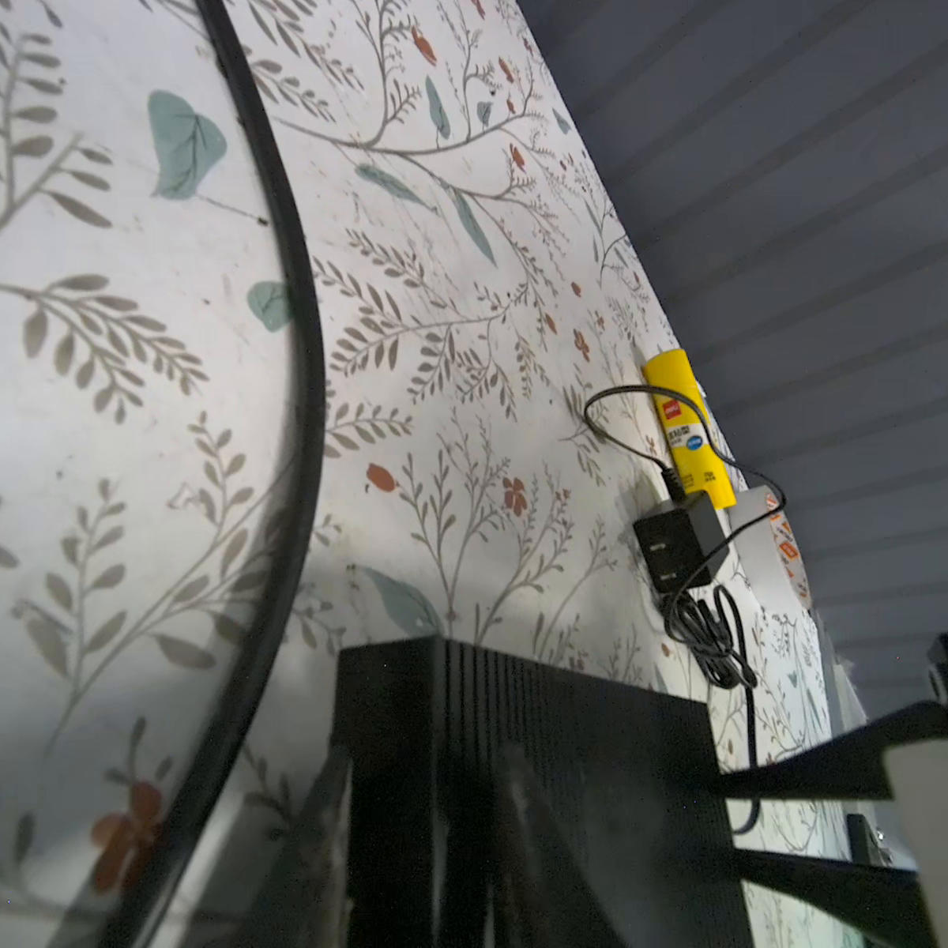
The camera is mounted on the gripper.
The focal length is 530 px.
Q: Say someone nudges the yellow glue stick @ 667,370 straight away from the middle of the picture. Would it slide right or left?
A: right
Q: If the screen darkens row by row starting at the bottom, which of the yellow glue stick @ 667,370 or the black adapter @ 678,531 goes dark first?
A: the black adapter
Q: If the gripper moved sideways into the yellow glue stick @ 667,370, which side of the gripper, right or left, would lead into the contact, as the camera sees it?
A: right
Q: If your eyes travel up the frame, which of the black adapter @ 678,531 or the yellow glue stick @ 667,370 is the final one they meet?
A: the yellow glue stick
